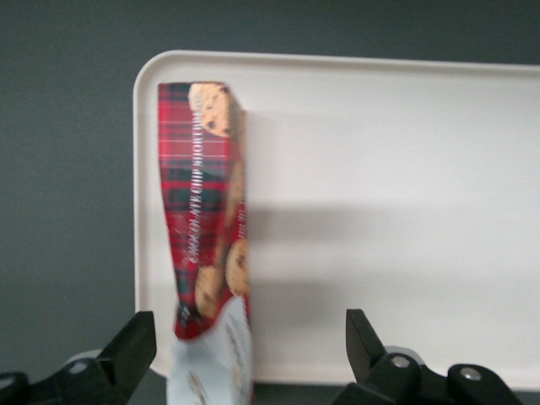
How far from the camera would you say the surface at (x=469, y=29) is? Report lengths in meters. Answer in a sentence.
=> I'd say 0.252 metres.
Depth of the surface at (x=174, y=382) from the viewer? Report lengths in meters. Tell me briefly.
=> Estimated at 0.179 metres.
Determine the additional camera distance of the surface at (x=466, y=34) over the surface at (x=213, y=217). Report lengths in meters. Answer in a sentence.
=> The gap is 0.085 metres.
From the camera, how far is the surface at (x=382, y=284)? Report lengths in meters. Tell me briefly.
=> Estimated at 0.271 metres.
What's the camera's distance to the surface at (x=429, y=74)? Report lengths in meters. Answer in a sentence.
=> I'd estimate 0.256 metres.
